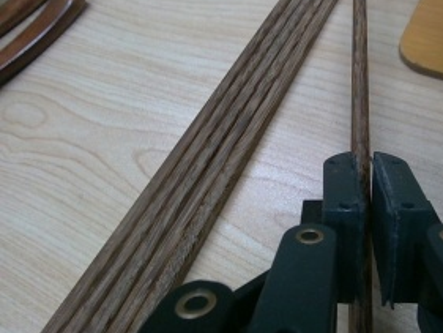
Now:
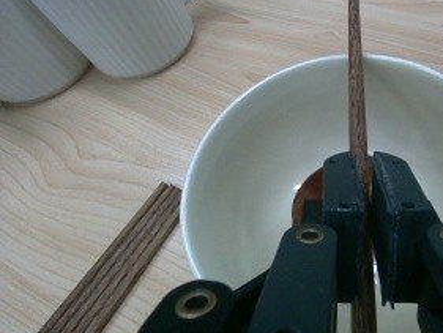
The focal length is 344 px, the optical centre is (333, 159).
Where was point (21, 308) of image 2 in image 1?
[171, 90]
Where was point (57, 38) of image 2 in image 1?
out of view
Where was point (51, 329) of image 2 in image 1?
[220, 99]
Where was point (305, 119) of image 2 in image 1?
out of view
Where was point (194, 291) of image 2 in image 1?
on the gripper
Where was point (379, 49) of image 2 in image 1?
out of view
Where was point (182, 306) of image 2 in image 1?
on the gripper
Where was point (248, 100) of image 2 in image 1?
out of view
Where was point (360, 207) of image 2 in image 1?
on the gripper
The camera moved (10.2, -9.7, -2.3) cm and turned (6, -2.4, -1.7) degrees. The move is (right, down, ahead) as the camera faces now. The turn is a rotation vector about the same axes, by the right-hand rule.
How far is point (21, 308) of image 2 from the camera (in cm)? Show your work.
In image 1: (171, 90)
Lens distortion: small
With the camera's turn undone = (171, 90) rotated by (-6, 2.4, 1.7) degrees = (192, 123)
Parallax in y = 123 − 308 = -185 px
Pixels from centre = 123 − 159 = -36 px
Depth = (focal length × move down − pixels from centre × move ahead) / parallax = (344 × (-9.7) − (-36) × (-2.3)) / (-185) = (-3336.8 − 82.8) / (-185) = -3419.6 / (-185) = 18.5 cm
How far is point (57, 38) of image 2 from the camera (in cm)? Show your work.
In image 1: out of view, so can't triangulate
Depth ≈ 25.0 cm
